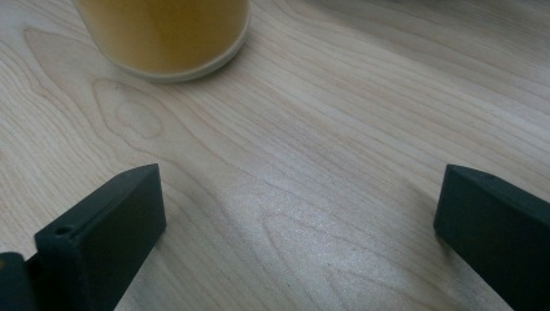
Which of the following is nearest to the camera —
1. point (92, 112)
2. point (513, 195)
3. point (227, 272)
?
point (513, 195)

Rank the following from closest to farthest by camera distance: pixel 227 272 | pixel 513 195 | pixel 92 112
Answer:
pixel 513 195 < pixel 227 272 < pixel 92 112

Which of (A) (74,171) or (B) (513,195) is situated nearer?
(B) (513,195)

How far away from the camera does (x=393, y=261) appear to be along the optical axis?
4.60 inches

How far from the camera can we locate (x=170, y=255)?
0.12 meters

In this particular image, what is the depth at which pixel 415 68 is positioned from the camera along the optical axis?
0.17m

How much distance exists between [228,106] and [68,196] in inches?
3.45

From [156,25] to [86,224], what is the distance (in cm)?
10.1

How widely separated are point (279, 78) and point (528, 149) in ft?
0.44

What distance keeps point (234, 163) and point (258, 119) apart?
28mm

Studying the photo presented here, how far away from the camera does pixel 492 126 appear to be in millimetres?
147

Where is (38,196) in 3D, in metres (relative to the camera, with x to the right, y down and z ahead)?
(-0.110, 0.019, 0.130)

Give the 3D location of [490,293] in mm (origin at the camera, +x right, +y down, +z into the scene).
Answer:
(80, 51, 103)

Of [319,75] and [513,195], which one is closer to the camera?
[513,195]

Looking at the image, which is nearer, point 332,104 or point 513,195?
point 513,195

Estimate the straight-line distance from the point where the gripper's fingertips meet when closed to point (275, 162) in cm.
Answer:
2.7

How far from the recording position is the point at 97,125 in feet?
0.49

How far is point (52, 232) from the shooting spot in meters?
0.06

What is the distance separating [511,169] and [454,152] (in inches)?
1.06

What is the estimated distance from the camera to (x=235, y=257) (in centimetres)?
11.8

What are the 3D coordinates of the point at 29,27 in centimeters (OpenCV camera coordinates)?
(-15.9, -8.3, 18.2)

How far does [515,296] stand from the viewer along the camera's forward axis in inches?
2.70

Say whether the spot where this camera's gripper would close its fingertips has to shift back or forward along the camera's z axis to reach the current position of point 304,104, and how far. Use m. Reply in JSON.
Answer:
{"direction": "forward", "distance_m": 0.041}

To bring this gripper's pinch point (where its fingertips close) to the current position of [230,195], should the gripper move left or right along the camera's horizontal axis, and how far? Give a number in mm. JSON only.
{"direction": "left", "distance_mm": 29}

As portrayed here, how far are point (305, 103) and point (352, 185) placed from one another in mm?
52

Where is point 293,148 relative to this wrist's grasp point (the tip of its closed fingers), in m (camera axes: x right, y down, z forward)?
(0.001, -0.010, 0.029)

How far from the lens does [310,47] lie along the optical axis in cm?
17.4
